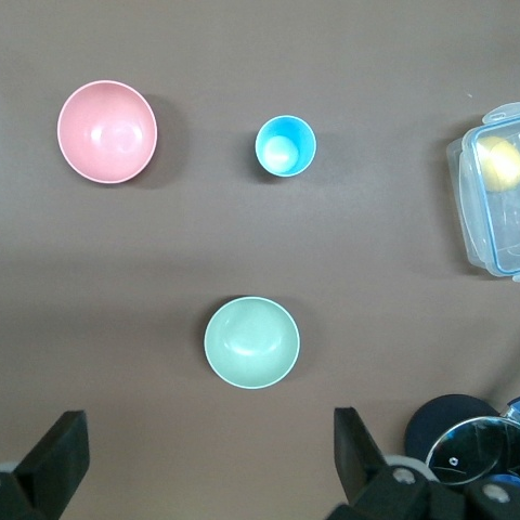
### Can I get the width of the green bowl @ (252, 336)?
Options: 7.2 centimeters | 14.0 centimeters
14.0 centimeters

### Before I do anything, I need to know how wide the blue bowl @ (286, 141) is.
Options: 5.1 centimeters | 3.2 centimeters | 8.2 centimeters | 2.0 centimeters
8.2 centimeters

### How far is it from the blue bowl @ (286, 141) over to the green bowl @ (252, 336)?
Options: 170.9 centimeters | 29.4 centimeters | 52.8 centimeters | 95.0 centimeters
29.4 centimeters

